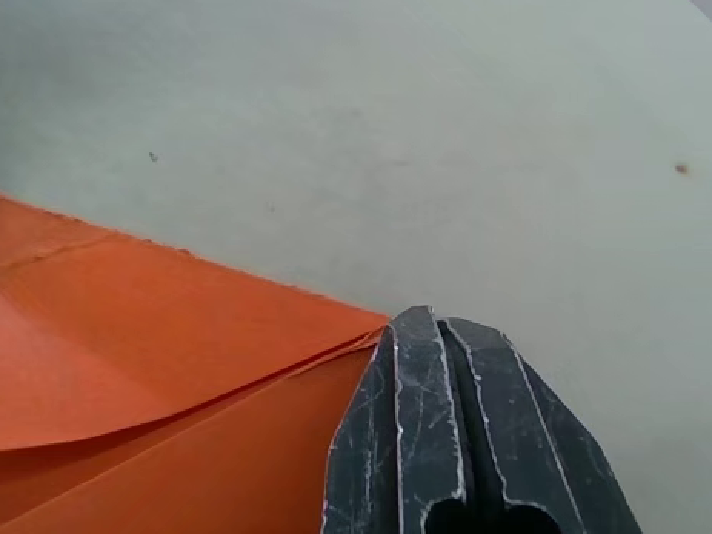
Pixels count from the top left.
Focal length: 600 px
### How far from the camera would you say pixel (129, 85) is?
13.4 cm

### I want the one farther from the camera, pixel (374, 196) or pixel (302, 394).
Pixel (374, 196)

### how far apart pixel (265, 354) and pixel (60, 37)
9.1 cm

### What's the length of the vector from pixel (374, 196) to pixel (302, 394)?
4.6 cm

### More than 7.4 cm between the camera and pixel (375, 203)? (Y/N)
Y

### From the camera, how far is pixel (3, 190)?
12.0 cm

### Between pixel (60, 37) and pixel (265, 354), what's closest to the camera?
Pixel (265, 354)

